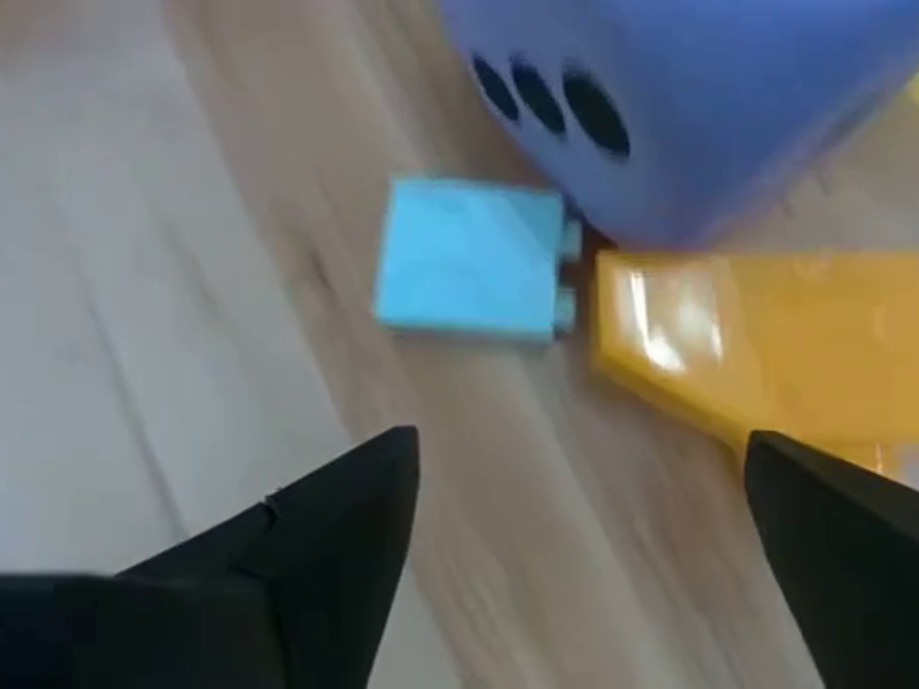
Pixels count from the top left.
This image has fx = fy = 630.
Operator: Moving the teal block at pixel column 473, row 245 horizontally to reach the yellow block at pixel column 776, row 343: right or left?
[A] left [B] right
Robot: [B] right
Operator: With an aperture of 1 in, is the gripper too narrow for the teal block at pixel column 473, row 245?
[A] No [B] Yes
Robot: [B] Yes
